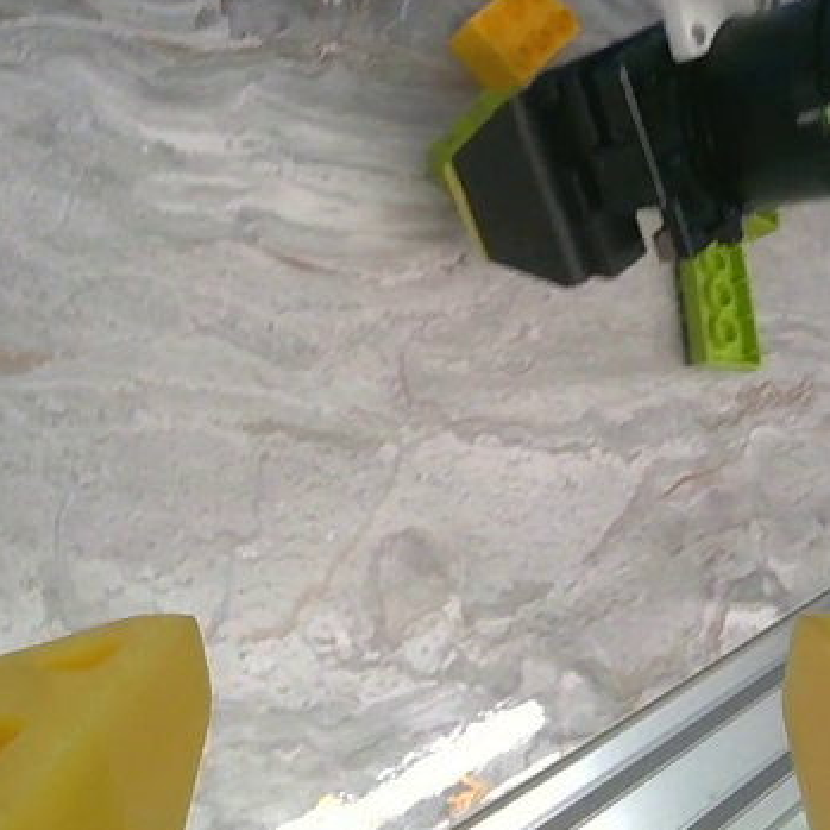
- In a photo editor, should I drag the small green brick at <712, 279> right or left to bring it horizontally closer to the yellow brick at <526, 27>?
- left
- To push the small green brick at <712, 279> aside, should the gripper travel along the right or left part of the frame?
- right
